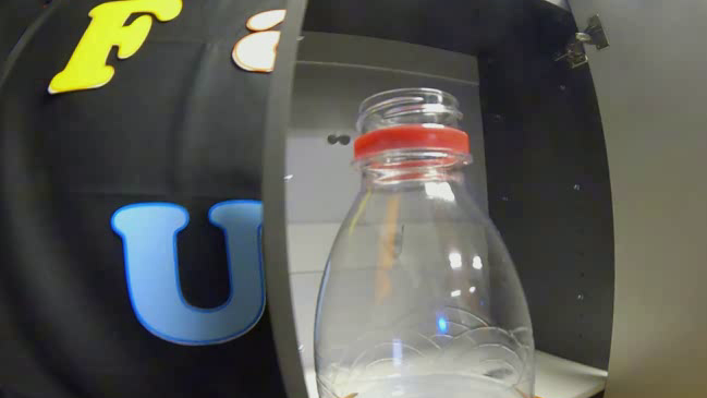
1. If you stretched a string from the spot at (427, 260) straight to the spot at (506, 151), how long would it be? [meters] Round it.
Around 0.53 meters.
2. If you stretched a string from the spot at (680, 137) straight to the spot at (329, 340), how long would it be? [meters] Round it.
Around 0.36 meters.
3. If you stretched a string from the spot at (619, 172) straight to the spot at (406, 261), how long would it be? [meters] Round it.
Around 0.36 meters.
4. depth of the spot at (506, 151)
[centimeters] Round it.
That's 54 centimeters.
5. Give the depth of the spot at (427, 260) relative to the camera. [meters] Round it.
Depth: 0.08 meters.
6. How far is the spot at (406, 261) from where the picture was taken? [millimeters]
78 millimeters or so.
